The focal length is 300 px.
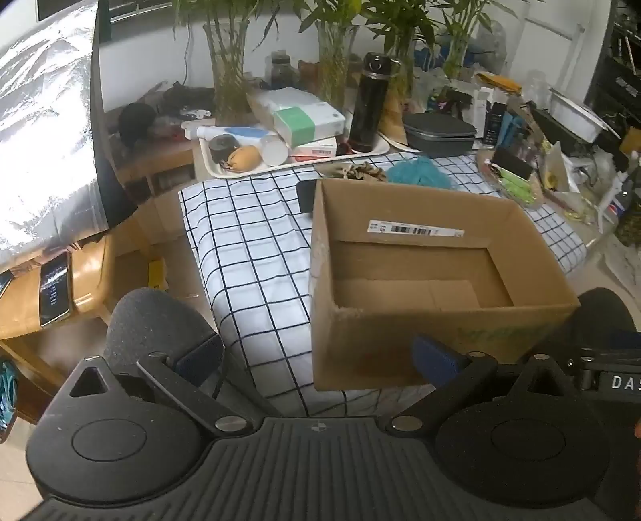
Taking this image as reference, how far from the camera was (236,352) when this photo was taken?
331mm

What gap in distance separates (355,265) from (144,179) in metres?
0.787

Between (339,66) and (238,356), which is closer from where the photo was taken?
(238,356)

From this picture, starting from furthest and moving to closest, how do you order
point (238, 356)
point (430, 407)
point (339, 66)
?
point (339, 66) > point (238, 356) > point (430, 407)

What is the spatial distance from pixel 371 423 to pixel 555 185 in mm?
906

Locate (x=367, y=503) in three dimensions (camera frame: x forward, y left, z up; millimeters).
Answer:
(38, -8, -40)

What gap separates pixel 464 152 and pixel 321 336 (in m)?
0.711

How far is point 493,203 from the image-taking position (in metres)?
0.315

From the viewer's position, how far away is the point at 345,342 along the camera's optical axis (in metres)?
0.220

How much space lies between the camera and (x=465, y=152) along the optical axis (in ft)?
2.395

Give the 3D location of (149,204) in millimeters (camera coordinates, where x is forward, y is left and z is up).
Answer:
(851, 556, 202)

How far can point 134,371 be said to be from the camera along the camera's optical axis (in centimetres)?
7.8

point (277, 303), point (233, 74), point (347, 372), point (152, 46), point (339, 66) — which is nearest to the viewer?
point (347, 372)

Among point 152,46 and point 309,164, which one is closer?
point 309,164

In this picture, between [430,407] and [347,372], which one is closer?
[430,407]

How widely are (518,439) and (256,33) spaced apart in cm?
125.3

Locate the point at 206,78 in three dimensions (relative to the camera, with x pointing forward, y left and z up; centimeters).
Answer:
(93.5, 43.5, 73.3)

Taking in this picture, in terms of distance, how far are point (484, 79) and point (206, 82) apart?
104.9cm

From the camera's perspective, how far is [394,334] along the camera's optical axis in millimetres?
215

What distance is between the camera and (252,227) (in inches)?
18.54

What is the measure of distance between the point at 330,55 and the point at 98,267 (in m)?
0.671

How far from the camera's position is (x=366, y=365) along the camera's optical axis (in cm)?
25.4

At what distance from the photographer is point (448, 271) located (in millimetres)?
411
